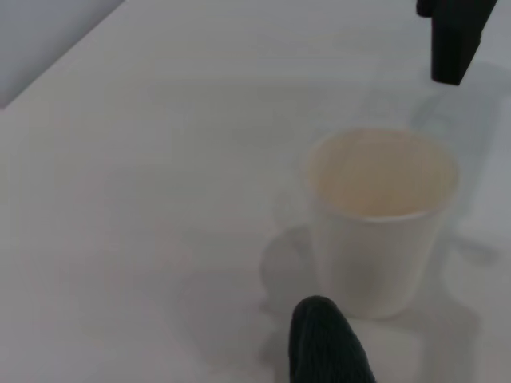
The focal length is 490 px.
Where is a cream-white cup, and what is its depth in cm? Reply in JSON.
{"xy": [382, 219], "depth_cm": 19.8}
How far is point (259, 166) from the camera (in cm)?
36.3
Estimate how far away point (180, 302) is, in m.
0.270
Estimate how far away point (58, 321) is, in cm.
26.4
